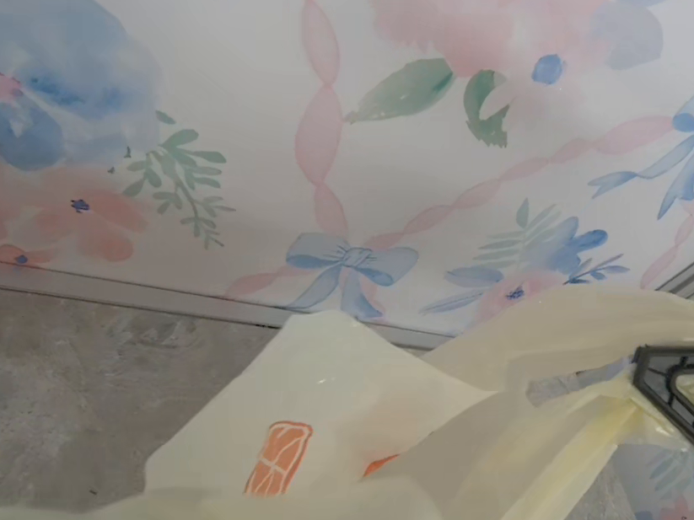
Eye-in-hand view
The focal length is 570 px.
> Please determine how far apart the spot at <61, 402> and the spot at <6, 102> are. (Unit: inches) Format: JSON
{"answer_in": 7}
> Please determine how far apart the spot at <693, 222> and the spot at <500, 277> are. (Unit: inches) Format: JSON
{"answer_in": 11}
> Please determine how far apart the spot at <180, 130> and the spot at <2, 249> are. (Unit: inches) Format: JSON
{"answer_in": 7}
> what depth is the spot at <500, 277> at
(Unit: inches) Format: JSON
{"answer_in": 27}
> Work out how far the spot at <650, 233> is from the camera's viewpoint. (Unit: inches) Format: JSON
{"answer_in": 27}
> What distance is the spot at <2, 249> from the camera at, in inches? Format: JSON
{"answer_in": 19}
